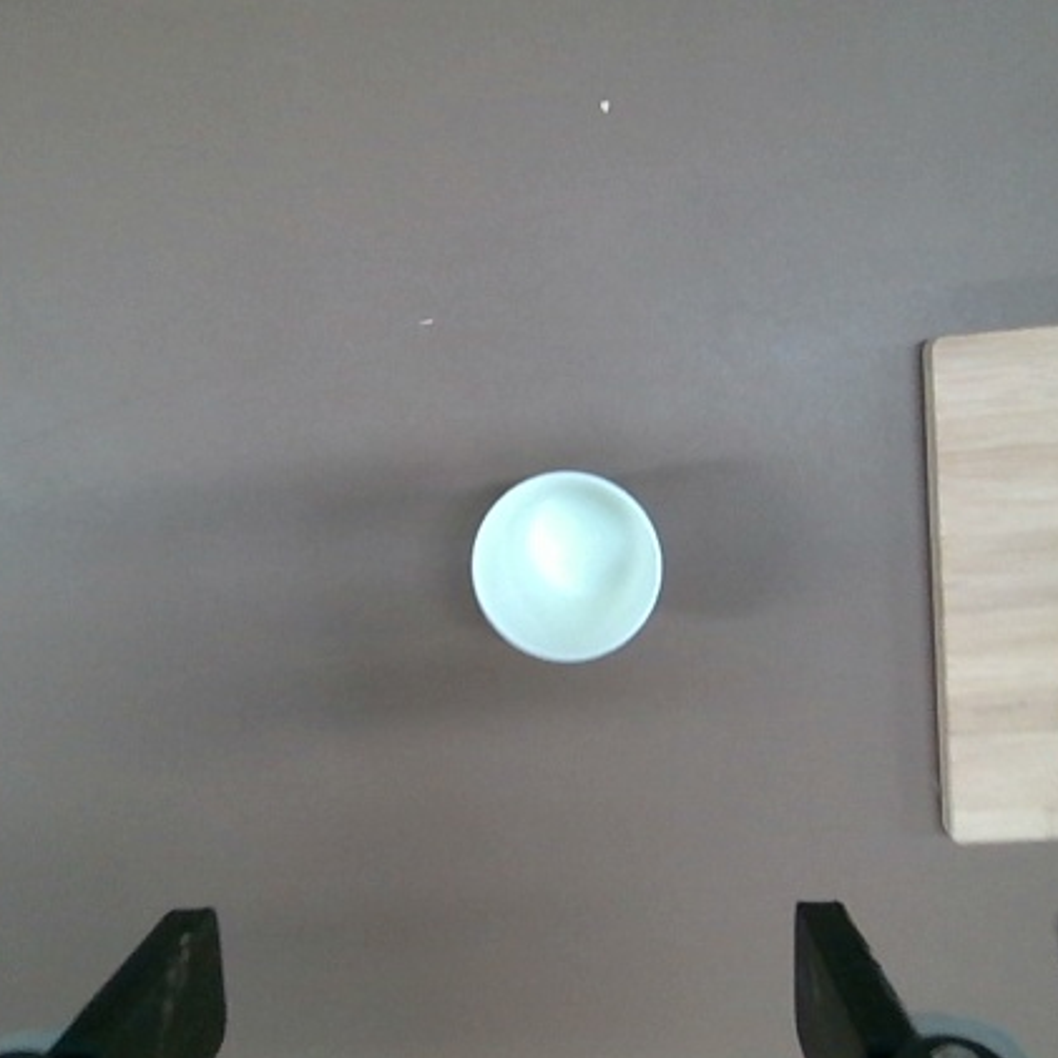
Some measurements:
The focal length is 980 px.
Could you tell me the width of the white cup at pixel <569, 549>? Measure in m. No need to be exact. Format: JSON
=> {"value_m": 0.08}
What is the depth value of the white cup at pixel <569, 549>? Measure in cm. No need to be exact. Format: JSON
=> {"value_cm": 45}
